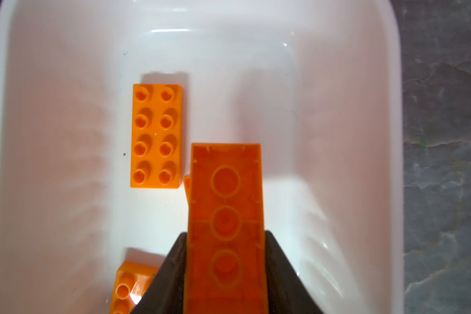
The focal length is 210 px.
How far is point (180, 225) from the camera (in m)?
0.140
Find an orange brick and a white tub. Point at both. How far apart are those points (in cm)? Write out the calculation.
Orange brick: pixel (157, 99), depth ≈ 13.3 cm
White tub: pixel (269, 30), depth ≈ 13.7 cm
Offset in the image plane ≈ 8.5 cm
Depth offset = 13.7 - 13.3 = 0.4 cm
Straight-line distance = √(offset in the image plane² + depth offset²) = √(8.5² + 0.4²) = 8.5 cm
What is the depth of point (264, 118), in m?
0.145
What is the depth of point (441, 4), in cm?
15.6
